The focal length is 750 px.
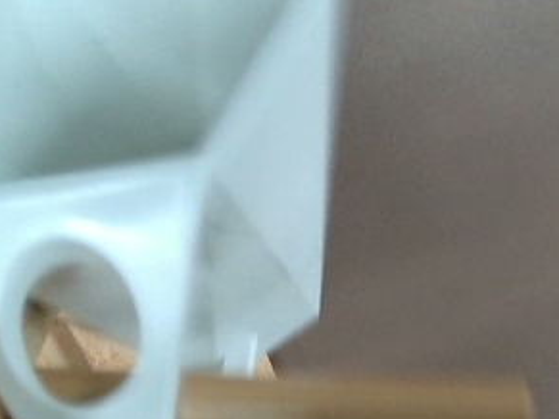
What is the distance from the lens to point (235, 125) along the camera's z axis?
14.2 cm

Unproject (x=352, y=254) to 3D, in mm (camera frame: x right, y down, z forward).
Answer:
(40, 24, 396)

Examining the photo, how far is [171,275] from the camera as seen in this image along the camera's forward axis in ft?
0.355

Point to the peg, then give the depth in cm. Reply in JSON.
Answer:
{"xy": [360, 404], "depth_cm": 11.2}

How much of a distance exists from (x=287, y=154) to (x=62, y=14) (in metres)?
0.055

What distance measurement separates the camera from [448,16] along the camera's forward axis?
15.61 inches

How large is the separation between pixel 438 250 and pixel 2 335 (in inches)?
12.67

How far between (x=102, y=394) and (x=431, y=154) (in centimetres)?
30.9

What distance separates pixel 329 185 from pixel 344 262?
4.2cm

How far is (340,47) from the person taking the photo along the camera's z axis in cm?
38.7

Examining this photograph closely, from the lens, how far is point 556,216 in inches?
16.46

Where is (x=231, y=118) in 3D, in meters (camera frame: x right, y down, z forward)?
(-0.008, -0.017, 0.145)

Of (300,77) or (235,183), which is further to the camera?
(300,77)

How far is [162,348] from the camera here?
4.38 inches

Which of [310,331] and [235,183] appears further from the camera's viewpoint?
[310,331]

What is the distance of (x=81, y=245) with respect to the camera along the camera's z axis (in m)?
0.108

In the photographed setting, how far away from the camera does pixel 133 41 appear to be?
0.173 m

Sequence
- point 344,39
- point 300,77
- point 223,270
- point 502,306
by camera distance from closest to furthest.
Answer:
point 223,270, point 300,77, point 344,39, point 502,306
